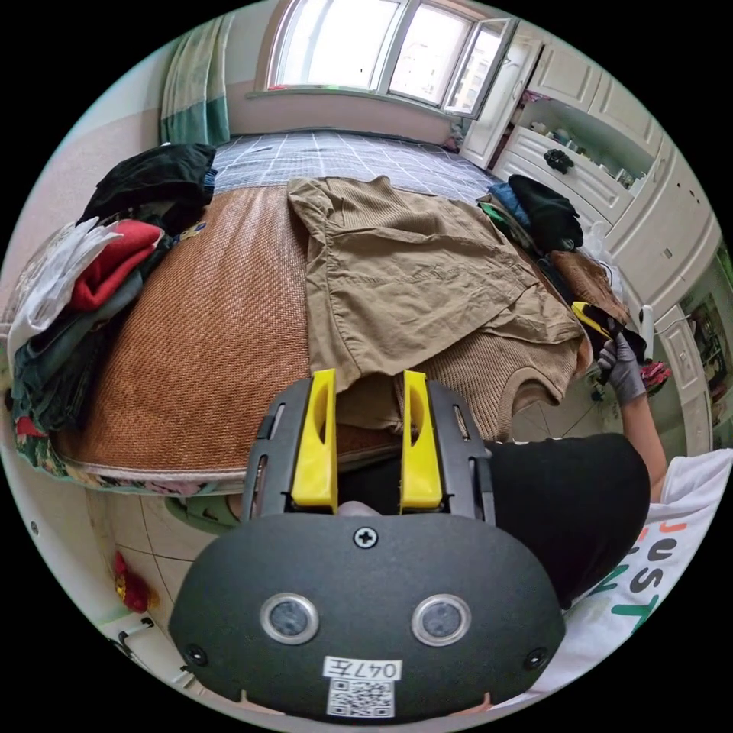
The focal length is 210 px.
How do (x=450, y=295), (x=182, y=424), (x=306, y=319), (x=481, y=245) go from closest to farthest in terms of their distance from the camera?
(x=182, y=424)
(x=306, y=319)
(x=450, y=295)
(x=481, y=245)

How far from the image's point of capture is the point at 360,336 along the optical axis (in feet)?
1.434

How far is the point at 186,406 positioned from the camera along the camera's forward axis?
1.031ft

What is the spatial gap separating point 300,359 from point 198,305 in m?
0.306

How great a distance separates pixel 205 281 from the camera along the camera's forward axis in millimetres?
438

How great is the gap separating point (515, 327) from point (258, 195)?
1.158 metres

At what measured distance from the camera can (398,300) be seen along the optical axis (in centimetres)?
49.2

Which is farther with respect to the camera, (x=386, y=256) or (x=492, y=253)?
(x=492, y=253)

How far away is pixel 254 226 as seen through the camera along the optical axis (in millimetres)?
582

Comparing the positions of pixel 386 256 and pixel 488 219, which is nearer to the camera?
pixel 386 256

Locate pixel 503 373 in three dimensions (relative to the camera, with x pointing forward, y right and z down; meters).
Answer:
(0.494, 0.348, 0.003)

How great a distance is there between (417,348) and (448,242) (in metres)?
0.554

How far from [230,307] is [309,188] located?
672 mm

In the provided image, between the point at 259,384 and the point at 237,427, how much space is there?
0.089 meters

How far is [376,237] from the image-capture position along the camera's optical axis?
57.4cm

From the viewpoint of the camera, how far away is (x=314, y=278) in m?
0.506

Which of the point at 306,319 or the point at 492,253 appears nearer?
the point at 306,319

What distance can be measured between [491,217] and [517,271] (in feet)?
1.631

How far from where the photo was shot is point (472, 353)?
488 millimetres

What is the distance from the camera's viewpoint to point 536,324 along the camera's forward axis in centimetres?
60.6

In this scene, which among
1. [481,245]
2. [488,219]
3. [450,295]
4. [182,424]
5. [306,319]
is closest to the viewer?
[182,424]

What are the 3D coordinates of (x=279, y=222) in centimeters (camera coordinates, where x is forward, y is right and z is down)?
(61.3, -31.6, -53.0)

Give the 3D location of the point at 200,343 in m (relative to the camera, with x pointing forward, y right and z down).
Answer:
(0.367, -0.355, -0.062)
